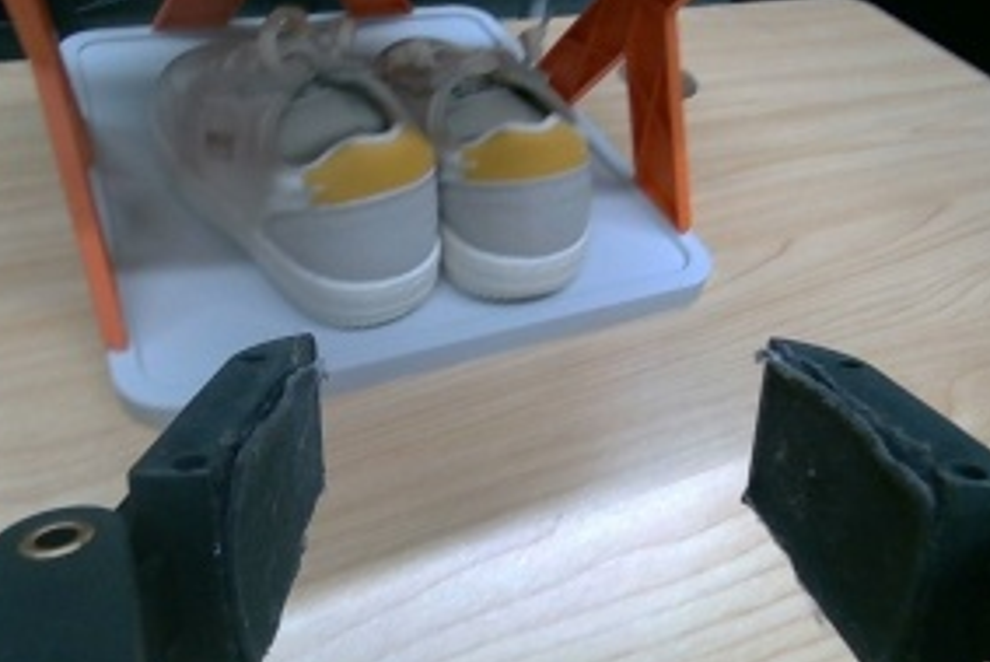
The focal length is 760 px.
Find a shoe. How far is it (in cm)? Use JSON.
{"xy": [292, 145], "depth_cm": 24.9}
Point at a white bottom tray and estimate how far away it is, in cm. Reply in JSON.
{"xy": [204, 306], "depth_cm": 27.8}
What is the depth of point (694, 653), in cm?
22.1
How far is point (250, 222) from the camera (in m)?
0.27
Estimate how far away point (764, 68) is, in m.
0.49
